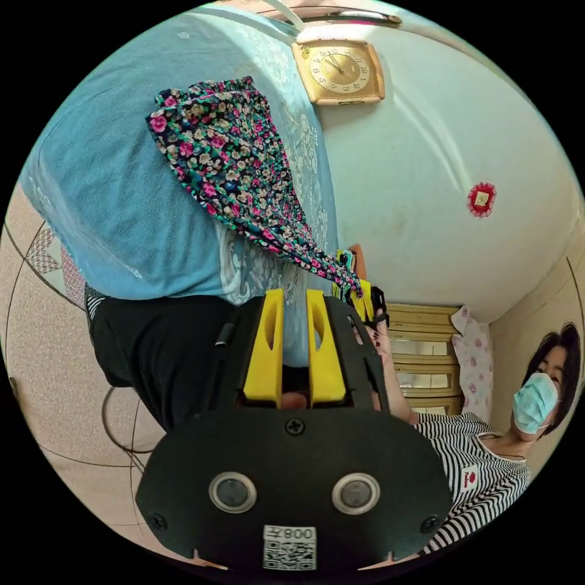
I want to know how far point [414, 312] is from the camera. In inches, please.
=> 66.3
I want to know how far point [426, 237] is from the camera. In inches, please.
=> 39.9
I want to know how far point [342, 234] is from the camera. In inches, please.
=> 47.5
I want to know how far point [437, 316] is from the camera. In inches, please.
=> 62.6
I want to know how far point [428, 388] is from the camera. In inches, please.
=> 54.4
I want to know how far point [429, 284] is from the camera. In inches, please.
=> 56.8
